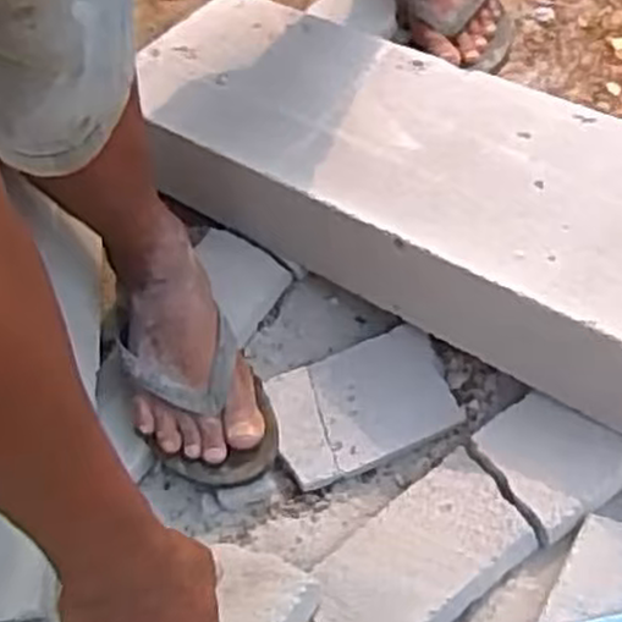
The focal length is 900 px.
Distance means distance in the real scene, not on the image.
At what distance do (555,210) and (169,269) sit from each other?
0.995ft

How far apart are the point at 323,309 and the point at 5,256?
524 millimetres

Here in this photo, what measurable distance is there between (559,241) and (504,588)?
25.2 centimetres

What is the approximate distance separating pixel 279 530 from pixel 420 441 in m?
0.141

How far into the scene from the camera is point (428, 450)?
75.5cm

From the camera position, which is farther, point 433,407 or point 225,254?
point 225,254

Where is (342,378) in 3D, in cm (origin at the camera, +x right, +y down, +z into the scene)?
(2.8, 5.8, 77.5)

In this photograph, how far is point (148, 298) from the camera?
0.749 m

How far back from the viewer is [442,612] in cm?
61.9

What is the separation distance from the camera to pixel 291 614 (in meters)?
0.631

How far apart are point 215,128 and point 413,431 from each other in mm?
321

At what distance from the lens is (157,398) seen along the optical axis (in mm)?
742

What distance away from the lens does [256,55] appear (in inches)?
35.11

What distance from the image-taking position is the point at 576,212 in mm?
679

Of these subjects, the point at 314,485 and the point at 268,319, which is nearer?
the point at 314,485

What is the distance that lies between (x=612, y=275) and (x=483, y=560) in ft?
0.725

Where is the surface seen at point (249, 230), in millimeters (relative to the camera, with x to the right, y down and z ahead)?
(-58, -76, 862)

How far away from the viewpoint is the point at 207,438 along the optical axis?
726mm

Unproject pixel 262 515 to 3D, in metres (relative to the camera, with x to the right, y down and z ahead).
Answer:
(-0.040, 0.169, 0.739)

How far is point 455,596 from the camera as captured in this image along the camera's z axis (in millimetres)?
623

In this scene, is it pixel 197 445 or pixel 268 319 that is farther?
pixel 268 319
